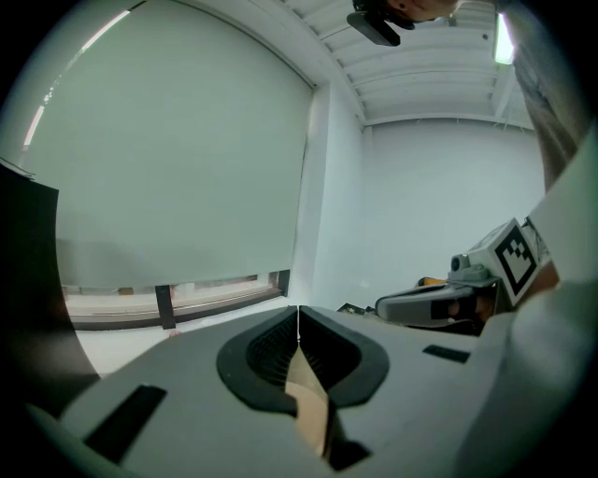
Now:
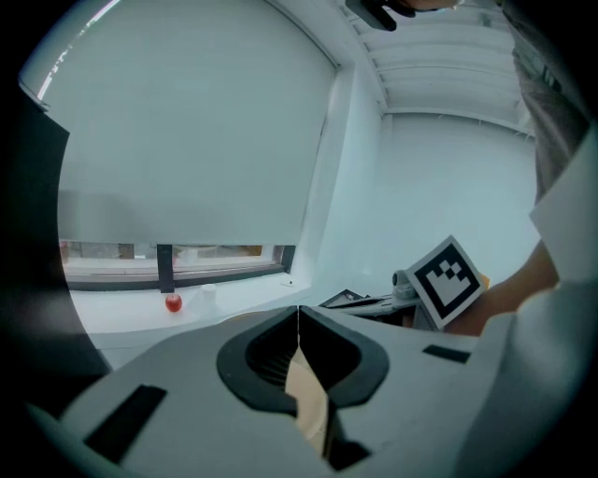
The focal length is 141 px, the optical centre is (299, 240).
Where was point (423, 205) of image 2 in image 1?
[412, 212]
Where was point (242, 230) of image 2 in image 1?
[235, 263]
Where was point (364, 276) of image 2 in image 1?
[363, 288]
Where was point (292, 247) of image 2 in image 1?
[287, 272]
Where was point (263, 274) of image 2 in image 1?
[260, 301]
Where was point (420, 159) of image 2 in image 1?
[403, 166]
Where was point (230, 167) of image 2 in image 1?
[216, 205]
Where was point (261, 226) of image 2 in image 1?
[253, 256]
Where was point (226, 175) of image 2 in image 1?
[214, 213]
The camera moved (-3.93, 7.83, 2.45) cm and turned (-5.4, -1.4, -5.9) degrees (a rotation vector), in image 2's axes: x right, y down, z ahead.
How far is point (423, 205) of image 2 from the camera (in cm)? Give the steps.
In image 1: (412, 212)
Lens distortion: too large to triangulate
Depth ≈ 128.1 cm
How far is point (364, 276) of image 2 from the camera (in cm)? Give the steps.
In image 1: (363, 288)
Lens distortion: small
With the camera's turn undone = (363, 288) rotated by (5.4, 1.4, 5.9) degrees = (361, 280)
Disparity in y = 280 - 276 = 4 px, too small to triangulate
Depth ≈ 171.0 cm
